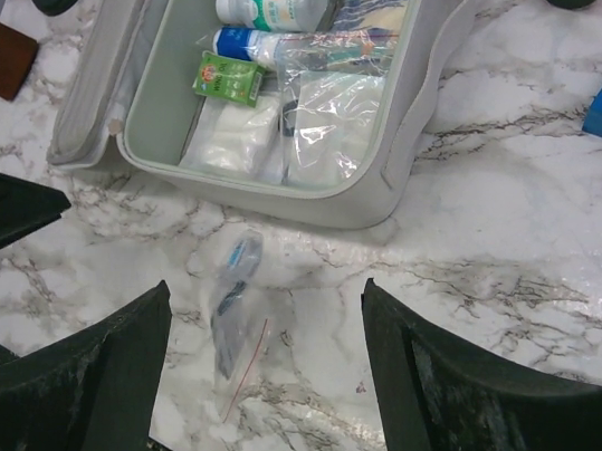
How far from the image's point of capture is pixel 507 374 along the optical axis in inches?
2.91

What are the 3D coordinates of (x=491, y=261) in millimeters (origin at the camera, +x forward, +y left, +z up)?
(295, -127, -24)

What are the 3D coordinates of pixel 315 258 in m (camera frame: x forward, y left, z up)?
(0.348, -0.011, -0.026)

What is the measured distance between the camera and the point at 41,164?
0.529 m

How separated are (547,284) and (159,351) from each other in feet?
0.809

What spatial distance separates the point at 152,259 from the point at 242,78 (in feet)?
0.620

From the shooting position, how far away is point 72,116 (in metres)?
0.417

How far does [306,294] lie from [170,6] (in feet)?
0.877

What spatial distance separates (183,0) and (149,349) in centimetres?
35.1

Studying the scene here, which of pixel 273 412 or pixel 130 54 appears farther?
pixel 130 54

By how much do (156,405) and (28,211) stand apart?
20.6 centimetres

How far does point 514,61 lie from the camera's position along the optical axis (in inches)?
12.58

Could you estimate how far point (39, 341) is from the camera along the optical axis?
46.0cm

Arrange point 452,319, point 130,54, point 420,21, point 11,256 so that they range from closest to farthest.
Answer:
point 420,21
point 452,319
point 130,54
point 11,256

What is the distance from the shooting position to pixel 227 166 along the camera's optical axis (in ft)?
1.224

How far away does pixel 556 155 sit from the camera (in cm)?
29.4

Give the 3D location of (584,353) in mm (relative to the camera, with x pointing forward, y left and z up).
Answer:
(261, -168, -76)

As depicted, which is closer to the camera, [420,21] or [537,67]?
[420,21]

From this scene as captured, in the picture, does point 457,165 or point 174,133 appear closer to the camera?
point 457,165

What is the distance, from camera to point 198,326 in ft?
1.242

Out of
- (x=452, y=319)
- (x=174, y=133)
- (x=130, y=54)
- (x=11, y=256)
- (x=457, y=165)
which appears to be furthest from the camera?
(x=11, y=256)

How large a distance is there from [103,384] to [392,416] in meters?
0.069

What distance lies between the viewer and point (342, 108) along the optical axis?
307mm
